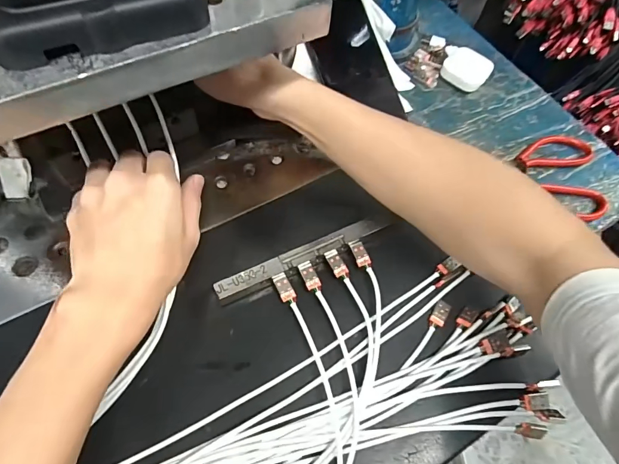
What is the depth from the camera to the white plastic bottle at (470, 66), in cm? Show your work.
Edge pixels: (446, 50), (490, 75)
Actual size across the line of sight ~ 6.0 cm
Size in pixels = sqrt((490 - 446)**2 + (75 - 50)**2) = 51 px
Focal length ~ 390 px
Distance = focal length * actual size / size in pixels = 390 * 6.0 / 51 = 45.9 cm
